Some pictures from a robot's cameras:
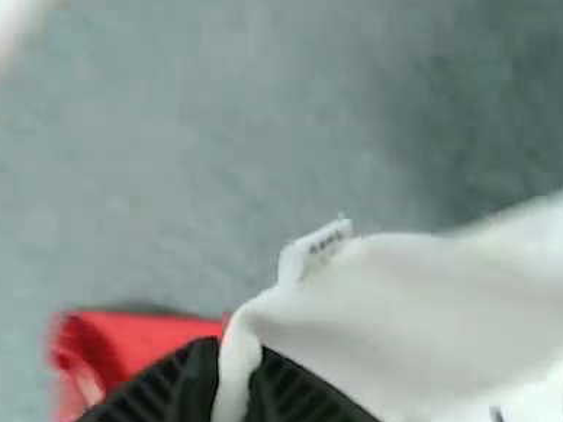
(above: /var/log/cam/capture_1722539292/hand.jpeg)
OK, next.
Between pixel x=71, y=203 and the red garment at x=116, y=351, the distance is 9.4cm.
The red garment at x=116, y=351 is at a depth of 34.1cm.
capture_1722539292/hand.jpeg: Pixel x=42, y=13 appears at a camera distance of 39.2cm.
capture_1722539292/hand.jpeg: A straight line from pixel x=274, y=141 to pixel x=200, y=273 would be 7.8cm long.
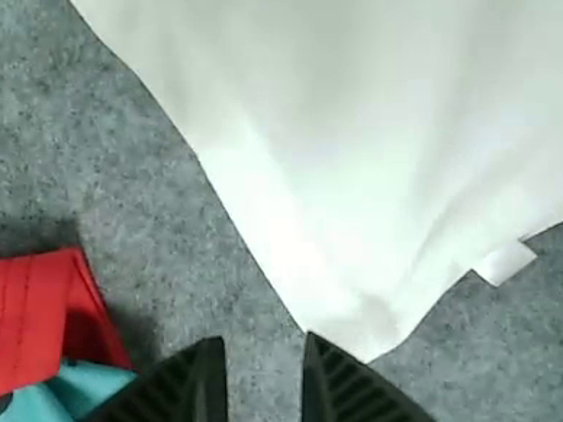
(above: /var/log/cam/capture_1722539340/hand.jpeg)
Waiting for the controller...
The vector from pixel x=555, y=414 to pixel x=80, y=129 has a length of 16.8cm.
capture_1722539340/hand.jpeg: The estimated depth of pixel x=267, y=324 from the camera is 19.7cm.
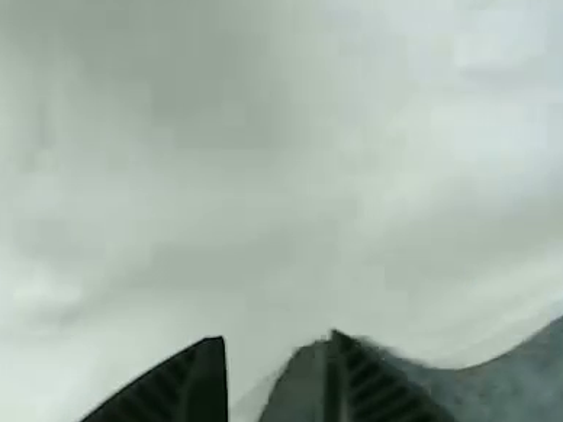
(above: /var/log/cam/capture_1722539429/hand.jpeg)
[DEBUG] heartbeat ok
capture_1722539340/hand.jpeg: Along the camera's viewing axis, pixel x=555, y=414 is 20.8cm out.
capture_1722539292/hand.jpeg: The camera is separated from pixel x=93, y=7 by 37.5cm.
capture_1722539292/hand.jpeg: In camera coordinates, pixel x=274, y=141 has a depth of 32.3cm.
